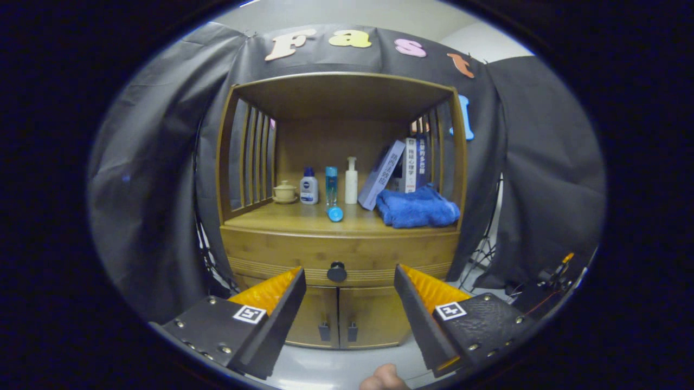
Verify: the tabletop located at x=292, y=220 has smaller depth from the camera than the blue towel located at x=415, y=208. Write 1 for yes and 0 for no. 0
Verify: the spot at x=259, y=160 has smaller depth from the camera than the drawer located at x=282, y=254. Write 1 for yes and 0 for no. 0
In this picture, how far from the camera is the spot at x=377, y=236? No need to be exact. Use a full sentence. The estimated depth of the spot at x=377, y=236 from the camera is 31 cm.
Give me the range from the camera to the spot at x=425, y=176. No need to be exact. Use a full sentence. In camera coordinates, the spot at x=425, y=176 has a depth of 50 cm.
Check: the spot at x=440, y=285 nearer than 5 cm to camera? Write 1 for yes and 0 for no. 0
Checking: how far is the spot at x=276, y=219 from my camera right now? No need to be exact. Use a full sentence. Along the camera's viewing axis, the spot at x=276, y=219 is 39 cm out.
